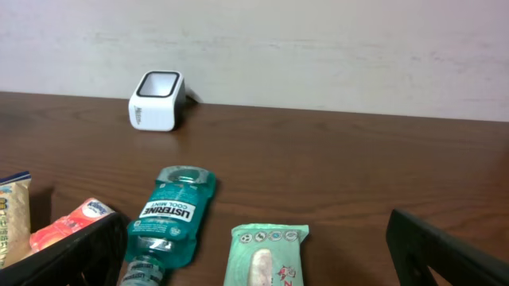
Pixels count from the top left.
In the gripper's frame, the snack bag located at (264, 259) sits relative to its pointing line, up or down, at 122 mm down.
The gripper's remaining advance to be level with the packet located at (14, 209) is 145 mm.
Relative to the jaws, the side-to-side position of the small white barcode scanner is 177 mm left.
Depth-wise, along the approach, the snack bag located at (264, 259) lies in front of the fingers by 95 mm.
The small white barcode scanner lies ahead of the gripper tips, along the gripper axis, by 393 mm.
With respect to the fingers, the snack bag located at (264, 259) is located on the right.
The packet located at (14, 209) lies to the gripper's left.
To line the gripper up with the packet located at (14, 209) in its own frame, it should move 255 mm left and 108 mm down.
